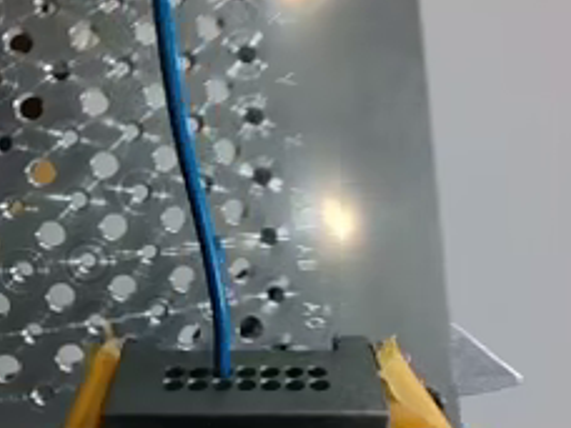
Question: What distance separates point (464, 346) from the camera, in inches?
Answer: 11.4 inches

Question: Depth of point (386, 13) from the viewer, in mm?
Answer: 260 millimetres

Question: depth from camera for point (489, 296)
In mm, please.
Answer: 293 millimetres

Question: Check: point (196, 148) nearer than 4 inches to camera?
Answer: No

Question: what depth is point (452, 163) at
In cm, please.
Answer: 29.1 centimetres

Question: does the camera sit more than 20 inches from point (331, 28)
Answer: No

